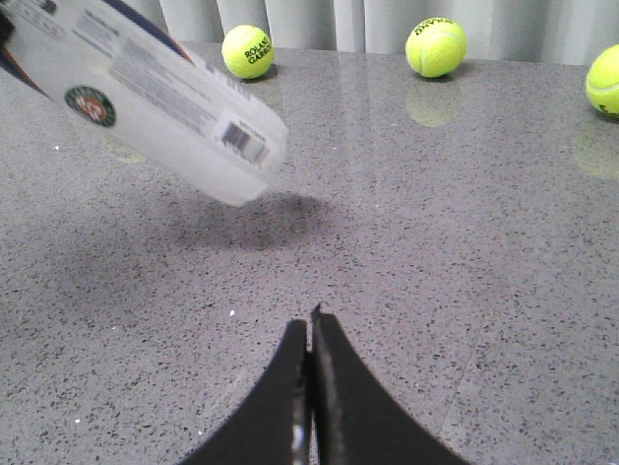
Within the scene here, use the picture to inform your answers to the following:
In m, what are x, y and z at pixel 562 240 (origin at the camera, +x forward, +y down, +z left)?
(0.342, 0.006, -0.176)

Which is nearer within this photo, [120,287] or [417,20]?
[120,287]

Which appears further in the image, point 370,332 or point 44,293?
point 44,293

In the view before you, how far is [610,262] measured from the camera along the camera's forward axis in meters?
0.32

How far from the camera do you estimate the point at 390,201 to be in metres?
0.40

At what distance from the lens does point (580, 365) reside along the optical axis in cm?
26.6

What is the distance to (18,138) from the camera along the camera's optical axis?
22.55 inches

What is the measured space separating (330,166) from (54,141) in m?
0.33

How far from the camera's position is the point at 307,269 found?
13.66 inches

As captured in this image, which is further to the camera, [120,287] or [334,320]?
[120,287]

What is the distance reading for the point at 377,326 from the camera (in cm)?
30.1

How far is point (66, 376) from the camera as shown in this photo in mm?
297

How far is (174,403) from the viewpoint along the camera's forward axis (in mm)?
275

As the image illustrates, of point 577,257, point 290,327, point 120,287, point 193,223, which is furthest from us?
point 193,223

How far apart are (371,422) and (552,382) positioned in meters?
0.23

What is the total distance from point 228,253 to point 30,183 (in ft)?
0.84

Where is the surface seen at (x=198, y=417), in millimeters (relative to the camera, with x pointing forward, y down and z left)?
(266, 100, 60)

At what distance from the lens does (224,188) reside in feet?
1.10

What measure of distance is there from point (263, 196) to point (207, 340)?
0.517 ft

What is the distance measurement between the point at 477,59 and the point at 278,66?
265 millimetres

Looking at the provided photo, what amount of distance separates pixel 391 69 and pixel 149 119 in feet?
1.35

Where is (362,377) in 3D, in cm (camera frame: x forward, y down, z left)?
(8.6, 2.5, -0.9)

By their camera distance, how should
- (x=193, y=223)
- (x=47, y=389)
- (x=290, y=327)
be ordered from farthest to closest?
(x=193, y=223)
(x=47, y=389)
(x=290, y=327)
